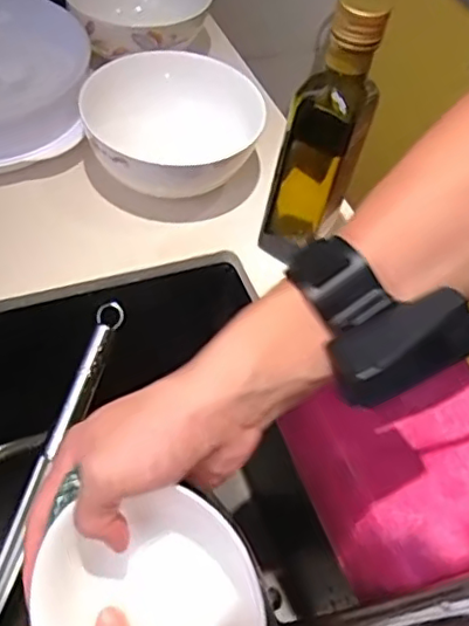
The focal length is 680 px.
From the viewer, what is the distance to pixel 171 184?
53.4 cm

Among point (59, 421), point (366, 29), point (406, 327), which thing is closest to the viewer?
point (406, 327)

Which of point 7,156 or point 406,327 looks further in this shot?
point 7,156

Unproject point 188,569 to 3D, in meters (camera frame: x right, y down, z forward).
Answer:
(-0.028, 0.140, 0.404)

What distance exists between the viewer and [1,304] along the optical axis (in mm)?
500

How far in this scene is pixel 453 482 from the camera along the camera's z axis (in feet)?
1.528

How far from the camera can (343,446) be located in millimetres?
471

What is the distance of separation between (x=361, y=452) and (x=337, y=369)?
149 millimetres

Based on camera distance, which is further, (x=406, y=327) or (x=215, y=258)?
(x=215, y=258)

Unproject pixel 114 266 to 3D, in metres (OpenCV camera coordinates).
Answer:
(-0.095, -0.037, 0.526)

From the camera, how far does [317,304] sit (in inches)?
14.04

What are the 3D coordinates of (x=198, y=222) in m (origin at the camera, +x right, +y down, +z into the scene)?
(-0.031, -0.077, 0.570)

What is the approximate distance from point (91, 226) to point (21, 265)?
0.070 meters

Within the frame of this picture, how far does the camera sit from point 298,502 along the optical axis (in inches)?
24.27

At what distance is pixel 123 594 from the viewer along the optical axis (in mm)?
407

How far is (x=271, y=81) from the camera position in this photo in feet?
3.732

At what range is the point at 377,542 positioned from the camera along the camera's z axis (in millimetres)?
444

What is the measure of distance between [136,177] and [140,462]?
0.869 feet

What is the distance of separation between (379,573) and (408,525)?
3.2 centimetres

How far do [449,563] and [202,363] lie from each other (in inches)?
7.64

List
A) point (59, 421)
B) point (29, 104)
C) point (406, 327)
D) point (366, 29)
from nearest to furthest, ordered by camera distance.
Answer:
point (406, 327) < point (366, 29) < point (59, 421) < point (29, 104)

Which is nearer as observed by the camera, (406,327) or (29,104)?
(406,327)

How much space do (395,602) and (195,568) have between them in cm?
11.3
